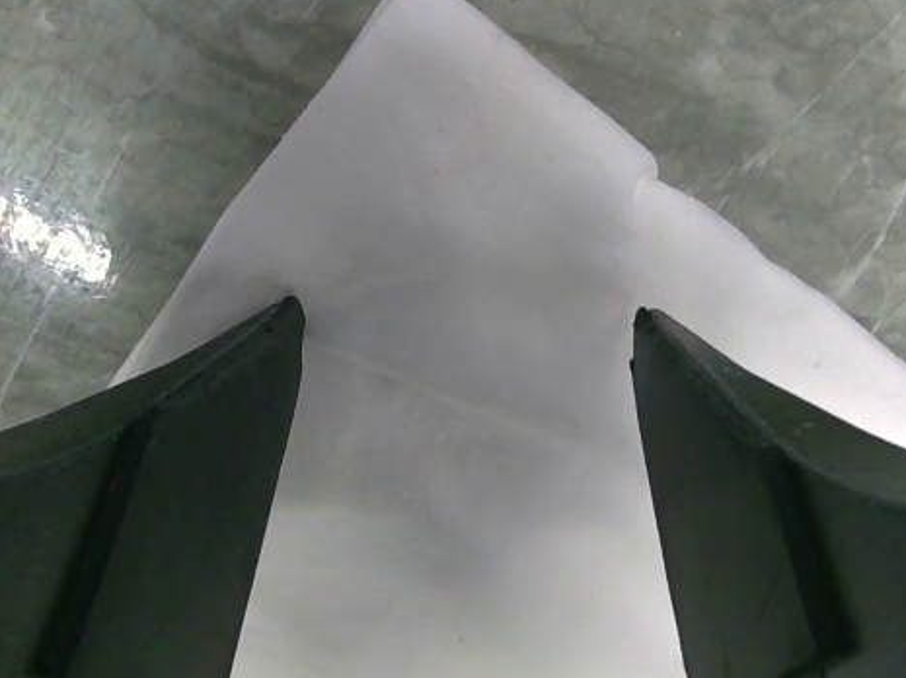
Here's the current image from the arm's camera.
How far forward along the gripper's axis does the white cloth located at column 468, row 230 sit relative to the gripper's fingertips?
1.9 cm.
